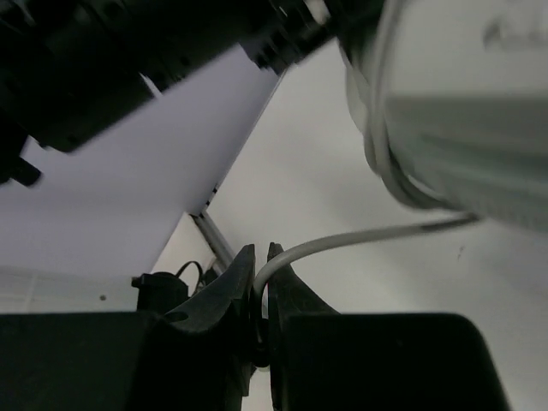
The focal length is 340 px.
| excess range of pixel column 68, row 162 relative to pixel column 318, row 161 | 11.8 cm |
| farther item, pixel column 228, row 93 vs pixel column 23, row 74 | pixel column 228, row 93 |
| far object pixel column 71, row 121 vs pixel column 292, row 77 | pixel column 292, row 77 |
